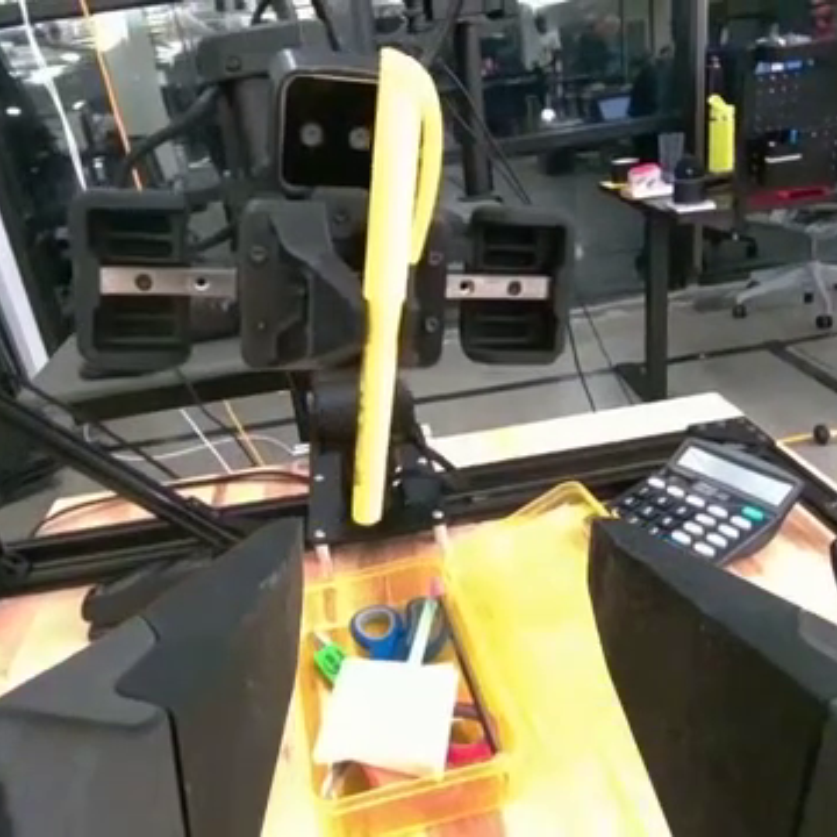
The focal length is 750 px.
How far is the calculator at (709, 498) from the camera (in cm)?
63.6
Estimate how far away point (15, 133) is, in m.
3.374
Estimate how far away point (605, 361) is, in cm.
320.9
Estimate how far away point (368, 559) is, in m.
0.648
